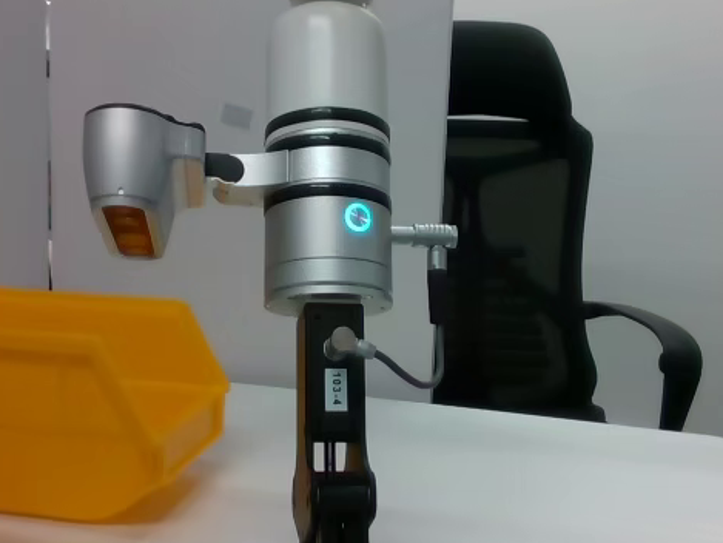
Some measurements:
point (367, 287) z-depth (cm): 41.5
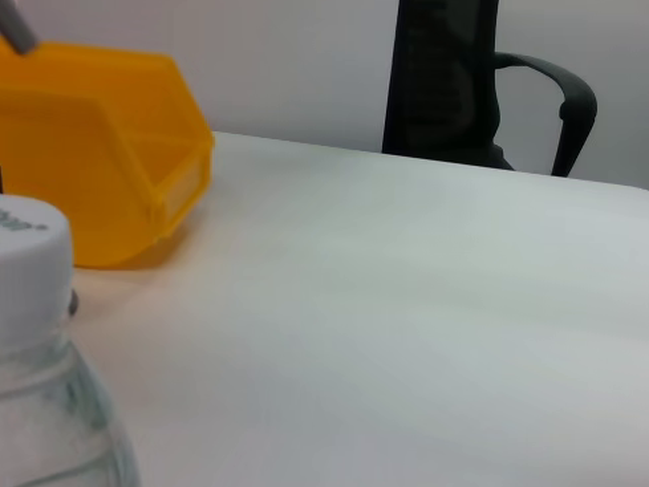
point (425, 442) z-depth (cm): 39.3
